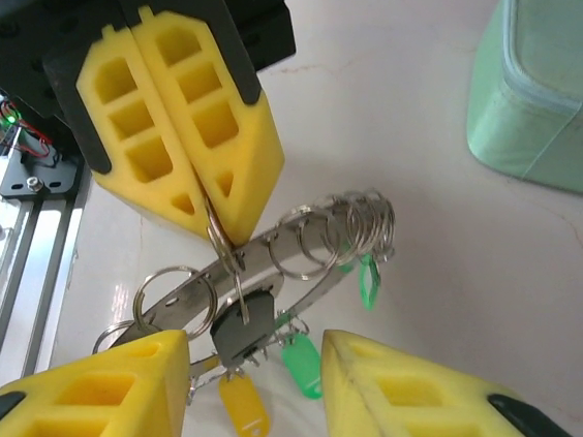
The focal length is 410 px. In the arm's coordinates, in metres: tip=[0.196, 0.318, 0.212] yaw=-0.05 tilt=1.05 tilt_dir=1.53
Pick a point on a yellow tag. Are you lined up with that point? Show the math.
Yellow tag: at (242, 409)
Going straight down, the gripper lands at: (259, 427)
Gap right in the image ≈ -0.011 m
Gap up in the image ≈ 0.010 m
Image right, in the arm's axes = (cos(yaw), sin(yaw)) = (cos(-0.05), sin(-0.05)) = (0.999, -0.050)
Image up, in the arm's axes = (-sin(yaw), cos(yaw)) = (0.050, 0.999)
Move = gap right × image right + gap up × image up = -0.011 × (0.999, -0.050) + 0.010 × (0.050, 0.999) = (-0.010, 0.011) m
New position = tip + move = (0.196, 0.318) + (-0.010, 0.011) = (0.186, 0.329) m
Distance to move = √((-0.010)² + 0.011²) = 0.015 m
Lined up (within 0.02 m)? 0.015 < 0.02, so yes
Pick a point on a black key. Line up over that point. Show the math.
Black key: at (240, 332)
Going straight down, the gripper lands at: (259, 427)
Gap right in the image ≈ -0.005 m
Gap up in the image ≈ 0.012 m
Image right, in the arm's axes = (cos(yaw), sin(yaw)) = (cos(-0.05), sin(-0.05)) = (0.999, -0.050)
Image up, in the arm's axes = (-sin(yaw), cos(yaw)) = (0.050, 0.999)
Move = gap right × image right + gap up × image up = -0.005 × (0.999, -0.050) + 0.012 × (0.050, 0.999) = (-0.004, 0.012) m
New position = tip + move = (0.196, 0.318) + (-0.004, 0.012) = (0.192, 0.330) m
Distance to move = √((-0.004)² + 0.012²) = 0.013 m
Lined up before moving (within 0.02 m)? 0.013 < 0.02, so yes
